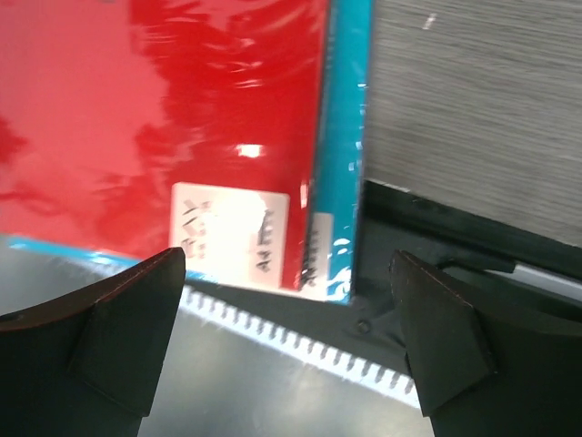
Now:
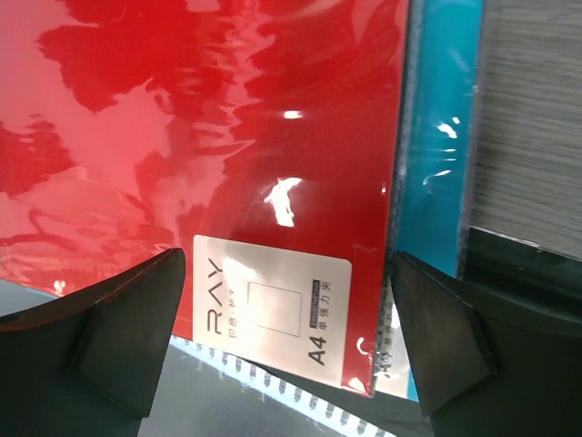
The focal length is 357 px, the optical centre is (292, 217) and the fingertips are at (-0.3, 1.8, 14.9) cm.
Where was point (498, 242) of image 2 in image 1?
[385, 191]
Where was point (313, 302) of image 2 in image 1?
[261, 226]
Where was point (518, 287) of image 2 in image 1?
[400, 222]
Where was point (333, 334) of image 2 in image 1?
[274, 249]
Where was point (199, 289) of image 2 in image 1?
[176, 225]
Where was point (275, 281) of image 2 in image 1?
[233, 214]
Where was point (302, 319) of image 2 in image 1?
[251, 240]
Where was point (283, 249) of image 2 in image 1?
[241, 189]
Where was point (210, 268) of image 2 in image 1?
[186, 207]
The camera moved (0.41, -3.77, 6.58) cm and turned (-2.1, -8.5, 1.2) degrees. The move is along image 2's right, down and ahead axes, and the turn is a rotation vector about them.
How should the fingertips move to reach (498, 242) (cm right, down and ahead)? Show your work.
In image 1: (385, 191)
Lens distortion: small
Without the rotation = (385, 191) rotated by (2.1, 8.5, -1.2) degrees = (444, 173)
Parallax in y = 173 - 242 = -69 px
Pixels from centre = 173 - 217 = -44 px
Depth = (focal length * move down - pixels from centre * move ahead) / parallax = (357 * (-3.77) - (-44) * 6.58) / (-69) = (-1345.89 - (-289.52)) / (-69) = -1056.37 / (-69) = 15.3 cm
Right of the camera = (x - centre x) * depth / focal length = (498 - 292) * 15.3 / 357 = 8.8 cm
Down from the camera = (y - centre y) * depth / focal length = (242 - 217) * 15.3 / 357 = 1.1 cm
From the fingertips = (right, down, depth) - fingertips = (8.8, 1.1, 15.3) - (-0.3, 1.8, 14.9) = (9.1, -0.7, 0.4) cm
Would the fingertips close on that exact spot? no
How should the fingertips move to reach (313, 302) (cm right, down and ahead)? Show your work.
In image 1: (261, 226)
Lens distortion: small
Without the rotation = (261, 226) rotated by (2.1, 8.5, -1.2) degrees = (314, 213)
Parallax in y = 213 - 302 = -89 px
Pixels from centre = 213 - 217 = -4 px
Depth = (focal length * move down - pixels from centre * move ahead) / parallax = (357 * (-3.77) - (-4) * 6.58) / (-89) = (-1345.89 - (-26.32)) / (-89) = -1319.57 / (-89) = 14.8 cm
Right of the camera = (x - centre x) * depth / focal length = (313 - 292) * 14.8 / 357 = 0.9 cm
Down from the camera = (y - centre y) * depth / focal length = (302 - 217) * 14.8 / 357 = 3.5 cm
From the fingertips = (right, down, depth) - fingertips = (0.9, 3.5, 14.8) - (-0.3, 1.8, 14.9) = (1.2, 1.7, -0.1) cm
Would the fingertips close on that exact spot? yes
